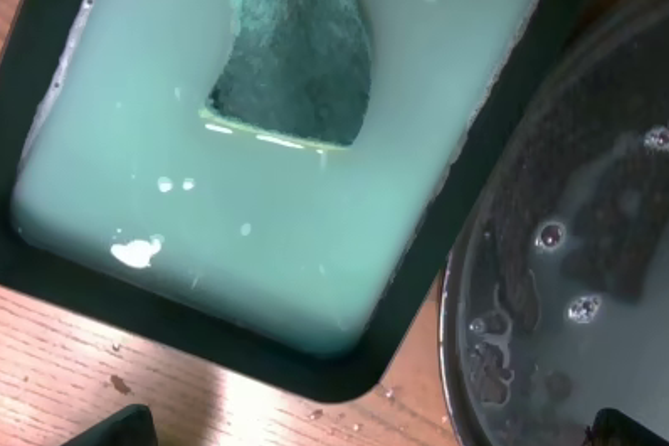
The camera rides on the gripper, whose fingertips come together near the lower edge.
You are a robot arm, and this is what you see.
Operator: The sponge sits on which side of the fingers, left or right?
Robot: left
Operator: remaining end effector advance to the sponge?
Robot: 172 millimeters
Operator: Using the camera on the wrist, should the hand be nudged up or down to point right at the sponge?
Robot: up
